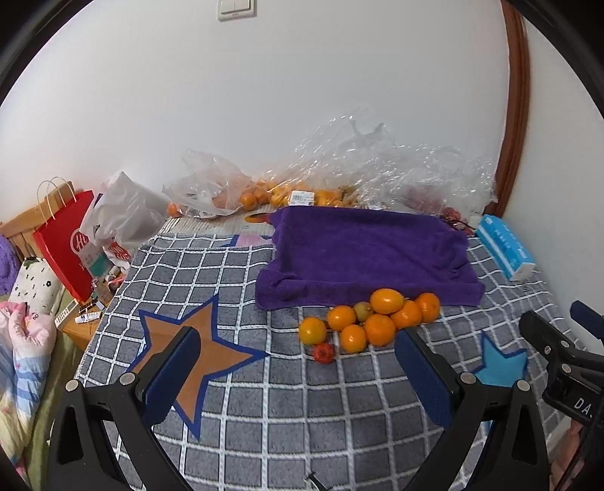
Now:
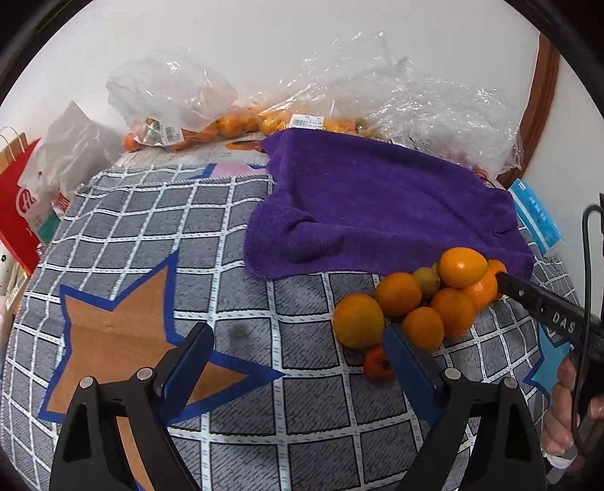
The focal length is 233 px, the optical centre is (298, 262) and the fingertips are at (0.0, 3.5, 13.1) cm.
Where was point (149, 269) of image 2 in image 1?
[201, 303]
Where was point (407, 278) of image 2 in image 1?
[345, 309]
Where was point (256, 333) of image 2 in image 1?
[259, 336]
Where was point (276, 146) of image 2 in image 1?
[279, 222]
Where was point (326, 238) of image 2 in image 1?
[297, 288]
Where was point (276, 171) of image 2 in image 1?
[277, 243]
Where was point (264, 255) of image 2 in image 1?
[266, 297]
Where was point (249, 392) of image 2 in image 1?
[252, 362]
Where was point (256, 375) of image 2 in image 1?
[257, 355]
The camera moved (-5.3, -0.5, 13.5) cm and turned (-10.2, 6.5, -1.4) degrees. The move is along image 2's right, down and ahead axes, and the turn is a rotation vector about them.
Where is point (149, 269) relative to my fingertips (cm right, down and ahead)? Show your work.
Match in image 1: (201, 303)
Lens distortion: too large to triangulate
Depth by eye: about 15.8 cm
Right of the camera: about -11.9 cm
Down from the camera: about 0.5 cm
Offset = (right, down, depth) - fingertips = (-11.9, 0.5, 15.8) - (0.0, 3.5, 13.1) = (-11.9, -3.0, 2.7) cm
Is that point where the fingertips would close? no
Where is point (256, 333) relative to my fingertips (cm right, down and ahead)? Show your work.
Match in image 1: (259, 336)
Lens distortion: small
Without the rotation = (259, 336) rotated by (10.2, -6.5, 1.4) degrees = (232, 292)
Shift in y = 292 - 333 = -41 px
Pixels from centre = 292 - 262 = 30 px
Depth = (focal length * move down - pixels from centre * move ahead) / shift = (233 * (-0.5) - 30 * 13.5) / (-41) = (-116.5 - 405) / (-41) = -521.5 / (-41) = 12.7 cm
Right of the camera: about -2.4 cm
Down from the camera: about 4.1 cm
Offset = (right, down, depth) - fingertips = (-2.4, 4.1, 12.7) - (0.0, 3.5, 13.1) = (-2.4, 0.6, -0.4) cm
Is that point where the fingertips would close? maybe
